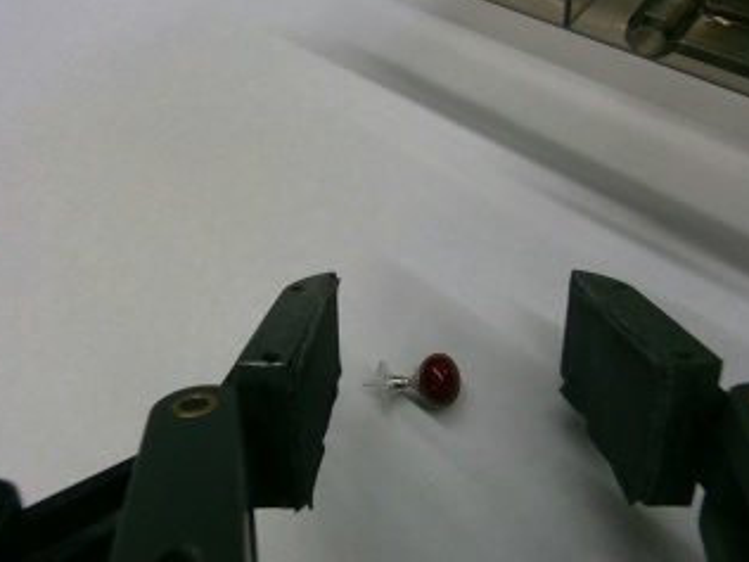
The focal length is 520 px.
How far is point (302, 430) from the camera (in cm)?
6.9
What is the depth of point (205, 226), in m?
0.147
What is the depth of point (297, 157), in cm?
15.5
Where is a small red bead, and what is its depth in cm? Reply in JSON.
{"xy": [439, 368], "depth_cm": 10.9}
